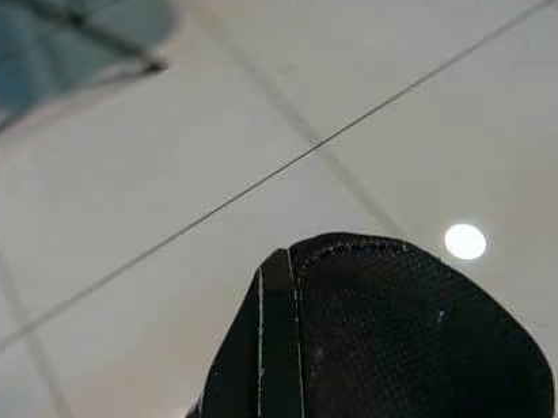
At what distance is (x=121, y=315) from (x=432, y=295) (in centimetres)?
83.3

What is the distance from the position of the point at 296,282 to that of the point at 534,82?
95.6 cm

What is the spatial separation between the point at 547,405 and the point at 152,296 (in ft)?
2.718

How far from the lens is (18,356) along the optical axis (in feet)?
2.820

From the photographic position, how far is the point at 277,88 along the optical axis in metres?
0.988

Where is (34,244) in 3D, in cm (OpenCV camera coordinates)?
(-41.8, 6.1, 94.2)

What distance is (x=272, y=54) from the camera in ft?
3.365

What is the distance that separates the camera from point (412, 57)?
38.31 inches

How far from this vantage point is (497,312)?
0.105m

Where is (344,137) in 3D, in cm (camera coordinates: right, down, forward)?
(10.8, -11.9, 92.1)

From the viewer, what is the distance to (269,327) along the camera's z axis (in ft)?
0.293

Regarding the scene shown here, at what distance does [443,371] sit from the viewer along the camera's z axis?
8.9 centimetres

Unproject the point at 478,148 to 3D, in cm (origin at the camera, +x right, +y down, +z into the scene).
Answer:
(31.8, -9.7, 88.5)

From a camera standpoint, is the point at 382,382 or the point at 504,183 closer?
the point at 382,382

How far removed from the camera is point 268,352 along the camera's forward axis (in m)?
0.085

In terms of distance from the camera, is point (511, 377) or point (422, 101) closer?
point (511, 377)

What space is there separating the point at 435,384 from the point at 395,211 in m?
0.787

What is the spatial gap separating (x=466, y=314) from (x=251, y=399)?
0.143 ft

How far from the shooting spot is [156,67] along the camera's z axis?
1.077 metres
